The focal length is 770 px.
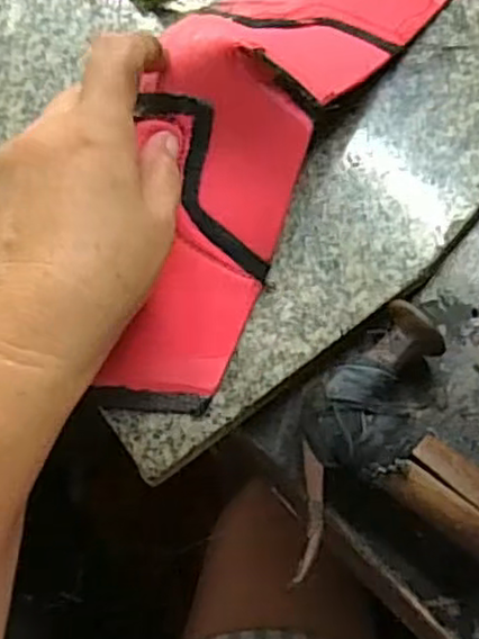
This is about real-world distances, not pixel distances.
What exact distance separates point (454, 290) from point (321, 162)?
85 mm

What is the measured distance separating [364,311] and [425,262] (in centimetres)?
3.5

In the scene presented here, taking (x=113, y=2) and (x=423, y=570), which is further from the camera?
(x=113, y=2)

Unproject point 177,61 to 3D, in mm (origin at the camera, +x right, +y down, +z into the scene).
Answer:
(-27, -111, 329)

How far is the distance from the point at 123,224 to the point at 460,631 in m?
0.202

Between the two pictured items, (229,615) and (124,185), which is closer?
(124,185)

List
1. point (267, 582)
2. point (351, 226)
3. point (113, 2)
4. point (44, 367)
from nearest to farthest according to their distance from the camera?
1. point (44, 367)
2. point (351, 226)
3. point (113, 2)
4. point (267, 582)

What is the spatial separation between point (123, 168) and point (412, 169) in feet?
0.476

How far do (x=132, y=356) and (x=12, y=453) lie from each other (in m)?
0.081

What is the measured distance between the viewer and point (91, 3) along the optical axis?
397 mm

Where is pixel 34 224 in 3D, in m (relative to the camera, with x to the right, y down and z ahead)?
(-0.072, -0.033, 0.270)

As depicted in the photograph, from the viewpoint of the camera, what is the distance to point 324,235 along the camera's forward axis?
1.129ft

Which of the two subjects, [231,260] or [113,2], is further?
[113,2]

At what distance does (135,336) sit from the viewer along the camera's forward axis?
32.4 centimetres

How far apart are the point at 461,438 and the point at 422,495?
0.044 m

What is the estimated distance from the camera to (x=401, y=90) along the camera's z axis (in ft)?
1.213

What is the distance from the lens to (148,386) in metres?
0.321

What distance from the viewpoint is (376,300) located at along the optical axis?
13.09 inches

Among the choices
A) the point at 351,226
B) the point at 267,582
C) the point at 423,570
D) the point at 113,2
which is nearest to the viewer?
the point at 423,570

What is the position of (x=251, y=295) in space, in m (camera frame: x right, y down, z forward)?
(0.005, -0.010, 0.331)

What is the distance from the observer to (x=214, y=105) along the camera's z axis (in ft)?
1.070

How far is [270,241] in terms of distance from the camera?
13.04 inches

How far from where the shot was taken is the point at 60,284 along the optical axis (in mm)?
259
